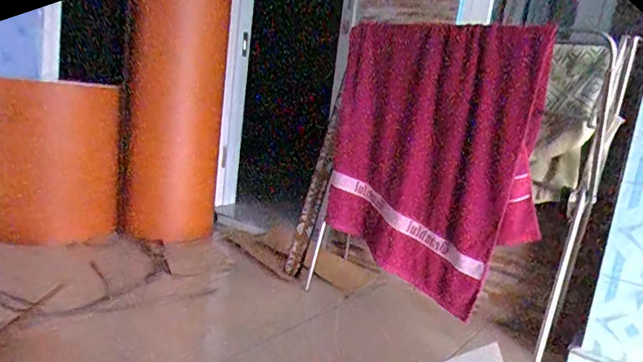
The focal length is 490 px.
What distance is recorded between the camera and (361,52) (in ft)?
4.892

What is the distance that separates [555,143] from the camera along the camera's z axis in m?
1.240

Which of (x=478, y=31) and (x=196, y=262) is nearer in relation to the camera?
(x=478, y=31)

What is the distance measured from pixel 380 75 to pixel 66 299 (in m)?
1.048

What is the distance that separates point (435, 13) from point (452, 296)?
91.8 cm

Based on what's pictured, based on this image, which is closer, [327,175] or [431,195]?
[431,195]

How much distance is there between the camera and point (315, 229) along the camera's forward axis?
171.9cm

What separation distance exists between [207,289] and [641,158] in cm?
122.1

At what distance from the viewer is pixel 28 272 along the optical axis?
1378 mm

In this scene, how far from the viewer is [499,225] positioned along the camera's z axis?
123.6 centimetres

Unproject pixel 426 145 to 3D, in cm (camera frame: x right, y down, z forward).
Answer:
(30.8, -10.4, 144.1)

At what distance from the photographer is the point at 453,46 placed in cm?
130.5

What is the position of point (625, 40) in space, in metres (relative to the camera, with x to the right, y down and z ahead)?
(0.694, -0.321, 1.125)

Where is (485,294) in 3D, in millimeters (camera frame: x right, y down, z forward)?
(519, 360, 1554)

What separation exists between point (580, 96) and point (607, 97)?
0.123m

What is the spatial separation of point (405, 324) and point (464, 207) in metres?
0.505

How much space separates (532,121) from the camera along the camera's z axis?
122.9 centimetres

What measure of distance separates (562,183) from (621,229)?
0.603 feet

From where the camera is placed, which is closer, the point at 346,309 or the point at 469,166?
the point at 469,166

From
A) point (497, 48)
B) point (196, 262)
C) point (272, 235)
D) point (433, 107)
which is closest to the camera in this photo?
point (497, 48)

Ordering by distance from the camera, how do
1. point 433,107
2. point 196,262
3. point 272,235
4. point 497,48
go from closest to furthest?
point 497,48 < point 433,107 < point 196,262 < point 272,235

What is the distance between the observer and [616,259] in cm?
123.4

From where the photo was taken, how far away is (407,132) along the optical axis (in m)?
1.459
